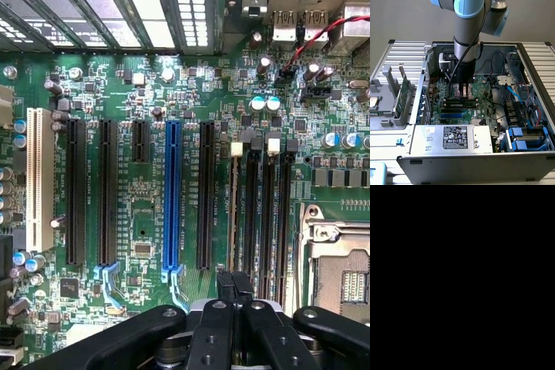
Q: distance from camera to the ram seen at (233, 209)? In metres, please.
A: 0.188 m
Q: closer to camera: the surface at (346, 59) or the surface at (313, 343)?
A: the surface at (313, 343)
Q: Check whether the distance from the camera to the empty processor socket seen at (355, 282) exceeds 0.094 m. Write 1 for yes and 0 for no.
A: 1
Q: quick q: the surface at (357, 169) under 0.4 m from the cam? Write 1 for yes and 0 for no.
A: 1
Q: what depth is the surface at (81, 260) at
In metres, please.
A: 0.196 m
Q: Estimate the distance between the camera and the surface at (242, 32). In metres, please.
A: 0.184 m
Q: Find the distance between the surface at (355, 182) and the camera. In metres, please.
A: 0.178 m
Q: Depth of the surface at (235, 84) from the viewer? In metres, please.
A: 0.189 m
